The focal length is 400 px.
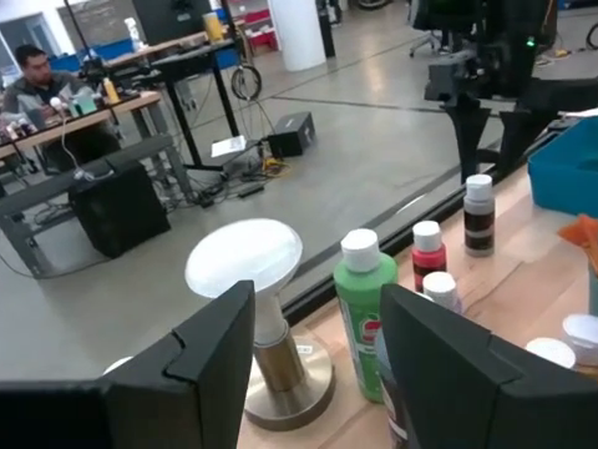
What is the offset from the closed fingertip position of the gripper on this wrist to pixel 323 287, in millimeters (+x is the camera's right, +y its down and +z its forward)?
(24, 57, 386)

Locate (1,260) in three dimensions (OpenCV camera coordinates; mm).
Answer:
(-2239, 268, 2913)

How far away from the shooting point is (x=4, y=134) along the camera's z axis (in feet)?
7.69

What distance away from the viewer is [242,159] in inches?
134.12

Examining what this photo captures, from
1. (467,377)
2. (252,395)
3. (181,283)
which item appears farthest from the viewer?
(181,283)

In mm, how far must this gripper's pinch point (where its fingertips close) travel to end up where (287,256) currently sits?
196

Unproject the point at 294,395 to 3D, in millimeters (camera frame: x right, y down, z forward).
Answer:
(-4, 157, 367)

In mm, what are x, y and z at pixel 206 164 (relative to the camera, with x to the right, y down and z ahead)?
(-776, -502, 3335)

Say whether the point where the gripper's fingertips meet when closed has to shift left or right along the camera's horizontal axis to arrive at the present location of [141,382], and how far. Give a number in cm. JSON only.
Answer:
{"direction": "left", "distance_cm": 2.8}

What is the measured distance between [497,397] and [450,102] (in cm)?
47.4

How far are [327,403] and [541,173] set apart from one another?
40.8 cm

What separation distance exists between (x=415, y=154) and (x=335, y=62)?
345.9cm

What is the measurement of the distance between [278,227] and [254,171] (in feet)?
9.78

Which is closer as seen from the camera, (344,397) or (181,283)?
(344,397)

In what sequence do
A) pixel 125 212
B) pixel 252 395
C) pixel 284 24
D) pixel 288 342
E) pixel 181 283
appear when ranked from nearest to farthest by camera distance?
pixel 288 342, pixel 252 395, pixel 181 283, pixel 125 212, pixel 284 24

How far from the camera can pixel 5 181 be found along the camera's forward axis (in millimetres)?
2532

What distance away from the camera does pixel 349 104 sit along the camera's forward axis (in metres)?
4.24

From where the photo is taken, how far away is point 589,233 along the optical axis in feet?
0.83

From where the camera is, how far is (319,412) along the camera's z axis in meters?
0.36

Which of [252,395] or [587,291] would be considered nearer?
[252,395]

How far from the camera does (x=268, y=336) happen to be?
0.34 m

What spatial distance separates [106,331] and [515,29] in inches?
80.51

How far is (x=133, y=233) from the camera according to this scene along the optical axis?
8.408 ft

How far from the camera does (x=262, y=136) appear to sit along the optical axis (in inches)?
144.82

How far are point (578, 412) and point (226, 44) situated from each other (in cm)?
319.6

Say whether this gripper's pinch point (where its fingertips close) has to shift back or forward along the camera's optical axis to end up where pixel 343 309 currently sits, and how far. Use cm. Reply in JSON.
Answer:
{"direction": "forward", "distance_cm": 21.4}

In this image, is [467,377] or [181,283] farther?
[181,283]
